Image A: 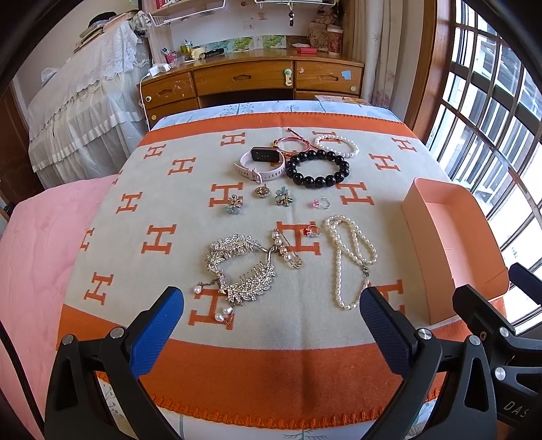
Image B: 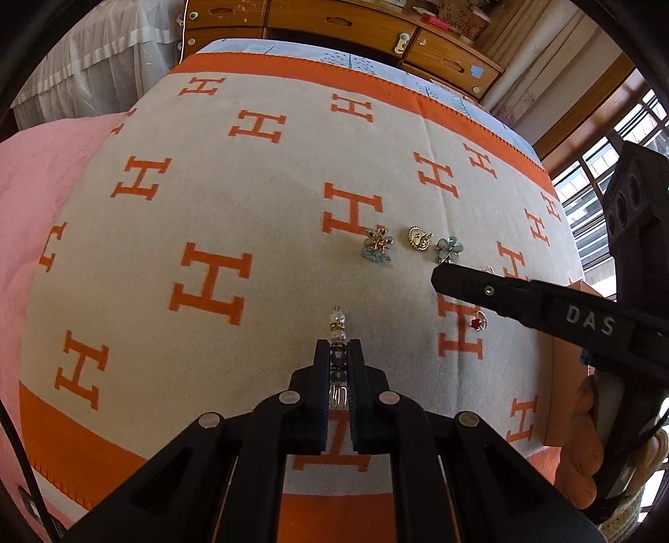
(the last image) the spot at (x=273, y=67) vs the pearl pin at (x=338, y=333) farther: the spot at (x=273, y=67)
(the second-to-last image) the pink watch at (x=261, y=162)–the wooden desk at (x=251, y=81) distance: 790 mm
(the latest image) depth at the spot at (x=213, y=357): 127 mm
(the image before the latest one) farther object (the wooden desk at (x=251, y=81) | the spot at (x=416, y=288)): the wooden desk at (x=251, y=81)
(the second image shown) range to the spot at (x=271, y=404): 75 mm
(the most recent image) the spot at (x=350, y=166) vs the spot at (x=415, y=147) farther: the spot at (x=415, y=147)
